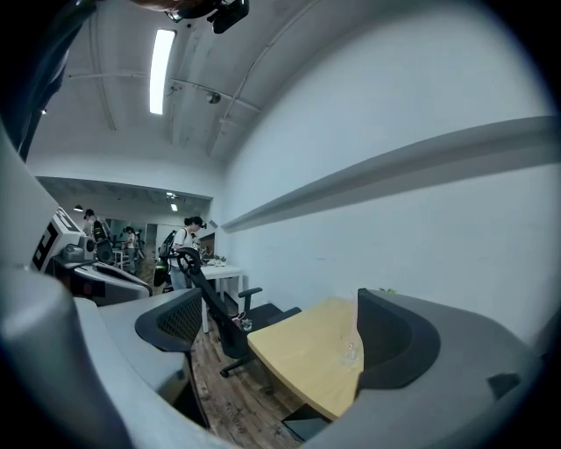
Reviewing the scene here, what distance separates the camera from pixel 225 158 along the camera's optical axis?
9.229 feet

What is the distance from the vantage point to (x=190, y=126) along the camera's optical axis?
6.241ft

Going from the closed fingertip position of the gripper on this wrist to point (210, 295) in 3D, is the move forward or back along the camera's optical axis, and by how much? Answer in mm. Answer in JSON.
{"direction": "forward", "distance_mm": 506}

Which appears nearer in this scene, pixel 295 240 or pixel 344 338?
pixel 344 338

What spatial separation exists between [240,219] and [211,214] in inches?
41.71

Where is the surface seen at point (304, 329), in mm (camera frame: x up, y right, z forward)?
(-426, 97, 452)

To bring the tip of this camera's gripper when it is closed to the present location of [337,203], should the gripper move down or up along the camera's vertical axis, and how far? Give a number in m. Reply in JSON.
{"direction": "up", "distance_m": 0.199}

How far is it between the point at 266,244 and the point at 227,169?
2091 mm

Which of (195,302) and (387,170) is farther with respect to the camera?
(387,170)

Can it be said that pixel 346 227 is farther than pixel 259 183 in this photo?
No

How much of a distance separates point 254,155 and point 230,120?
0.97 m

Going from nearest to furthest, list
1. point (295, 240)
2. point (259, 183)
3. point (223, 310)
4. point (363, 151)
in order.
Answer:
point (363, 151)
point (223, 310)
point (295, 240)
point (259, 183)

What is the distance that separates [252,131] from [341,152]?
1689 mm

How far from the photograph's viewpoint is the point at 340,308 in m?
0.61

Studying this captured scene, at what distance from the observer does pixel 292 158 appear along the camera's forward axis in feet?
3.29

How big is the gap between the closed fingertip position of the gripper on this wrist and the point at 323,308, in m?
0.69

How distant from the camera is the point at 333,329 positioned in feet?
1.42

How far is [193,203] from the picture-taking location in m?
4.57

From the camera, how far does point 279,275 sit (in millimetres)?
1237

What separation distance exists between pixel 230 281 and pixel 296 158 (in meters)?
2.27

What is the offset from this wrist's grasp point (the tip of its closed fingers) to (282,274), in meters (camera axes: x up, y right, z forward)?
(-0.414, 0.026, 1.096)

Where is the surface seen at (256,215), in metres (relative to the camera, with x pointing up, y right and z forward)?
(0.120, -0.315, 1.696)

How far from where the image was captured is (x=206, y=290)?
1.930ft

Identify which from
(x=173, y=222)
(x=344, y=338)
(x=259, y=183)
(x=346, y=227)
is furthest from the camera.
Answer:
(x=173, y=222)

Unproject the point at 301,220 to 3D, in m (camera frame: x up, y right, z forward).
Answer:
(0.033, 0.177, 1.087)

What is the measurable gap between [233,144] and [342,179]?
99.19 inches

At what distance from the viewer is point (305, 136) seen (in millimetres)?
907
